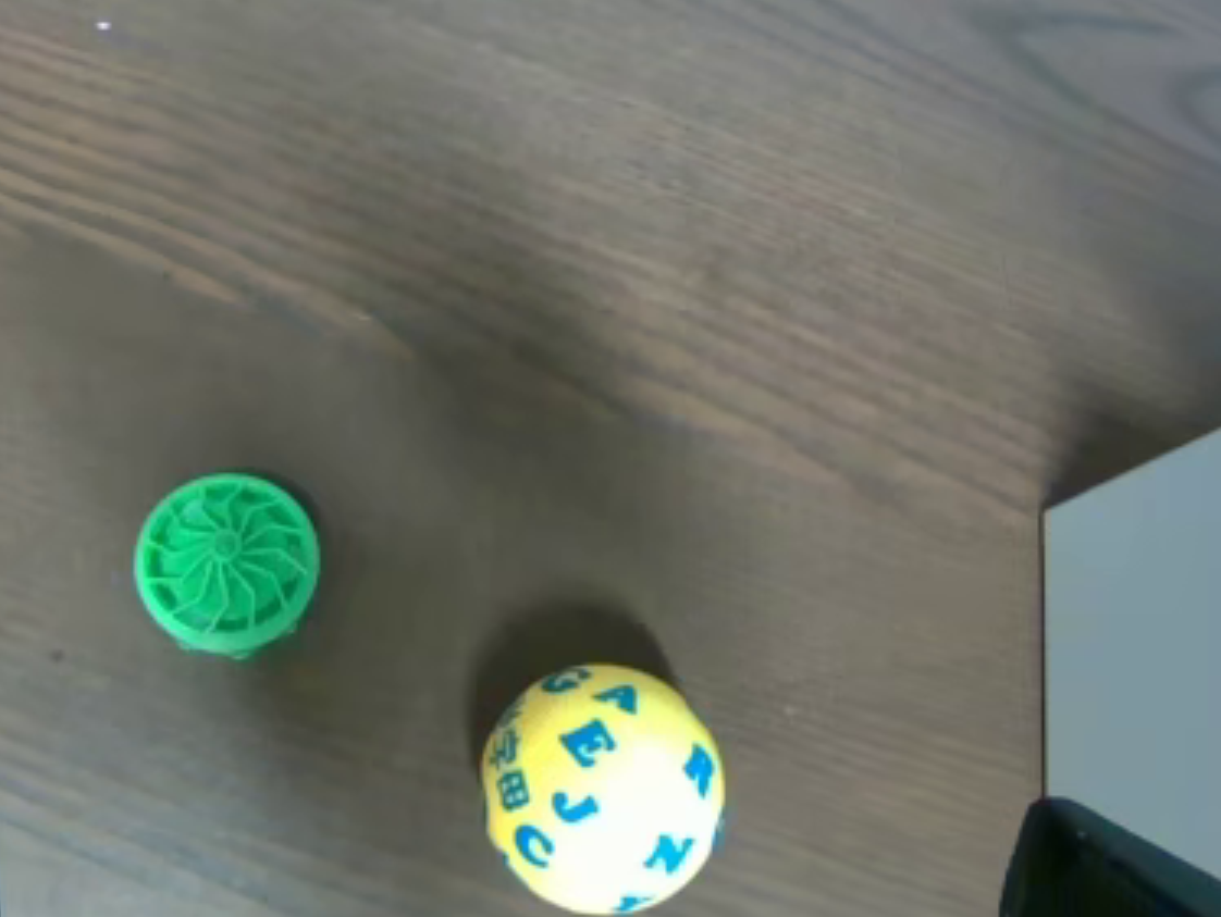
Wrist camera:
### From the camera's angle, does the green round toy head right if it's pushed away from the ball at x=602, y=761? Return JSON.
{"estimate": "no"}

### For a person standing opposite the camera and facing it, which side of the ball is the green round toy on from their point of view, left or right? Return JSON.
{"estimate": "right"}

